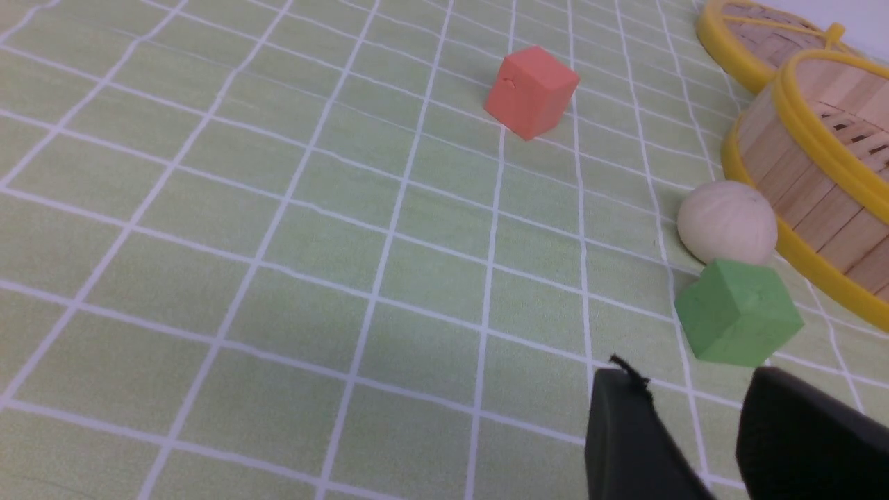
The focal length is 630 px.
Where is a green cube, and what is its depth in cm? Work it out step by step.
Pixel: (736, 310)
Edge pixels: (692, 351), (778, 276)
Size in the image = √((778 - 692)² + (351 - 276)²) = 114 px
Physical size ≈ 5.2 cm
Distance = focal length · physical size / size in the image = 630 · 5.2 / 114 = 28.7 cm
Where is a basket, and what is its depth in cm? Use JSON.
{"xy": [807, 139], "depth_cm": 35.3}
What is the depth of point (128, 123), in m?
0.28
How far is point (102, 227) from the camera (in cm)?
23.6
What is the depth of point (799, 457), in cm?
10.0
